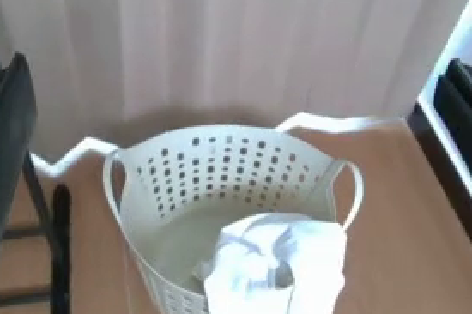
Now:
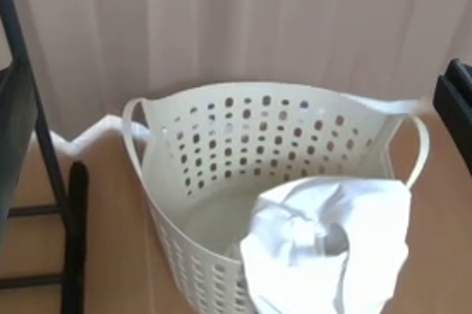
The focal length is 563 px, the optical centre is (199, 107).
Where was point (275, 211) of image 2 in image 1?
[235, 247]
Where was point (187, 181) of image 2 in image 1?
[160, 206]
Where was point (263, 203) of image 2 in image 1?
[225, 238]
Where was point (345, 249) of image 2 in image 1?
[292, 283]
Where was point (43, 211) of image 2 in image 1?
[30, 233]
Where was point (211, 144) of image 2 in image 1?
[181, 175]
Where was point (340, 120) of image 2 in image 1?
[293, 158]
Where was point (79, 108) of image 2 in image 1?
[61, 133]
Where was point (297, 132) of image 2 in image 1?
[256, 164]
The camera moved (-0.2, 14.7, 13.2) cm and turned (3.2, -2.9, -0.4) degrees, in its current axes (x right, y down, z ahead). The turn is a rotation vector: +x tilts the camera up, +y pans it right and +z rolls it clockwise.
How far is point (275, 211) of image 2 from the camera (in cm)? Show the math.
Same point in image 1: (235, 247)
Lens distortion: small
Without the rotation = (235, 247) rotated by (-3.2, 2.9, 0.4) degrees = (263, 282)
Shift in y = 282 - 211 = 71 px
Pixels from centre = 282 - 107 = 175 px
Depth = (focal length * move down - pixels from centre * move ahead) / shift = (563 * 14.7 - 175 * 13.2) / 71 = (8276.1 - 2310) / 71 = 5966.1 / 71 = 84.0 cm
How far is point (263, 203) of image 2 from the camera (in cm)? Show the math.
Same point in image 1: (225, 238)
Lens distortion: small
Without the rotation = (225, 238) rotated by (-3.2, 2.9, 0.4) degrees = (253, 272)
Shift in y = 272 - 203 = 69 px
Pixels from centre = 272 - 107 = 165 px
Depth = (focal length * move down - pixels from centre * move ahead) / shift = (563 * 14.7 - 165 * 13.2) / 69 = (8276.1 - 2178) / 69 = 6098.1 / 69 = 88.4 cm
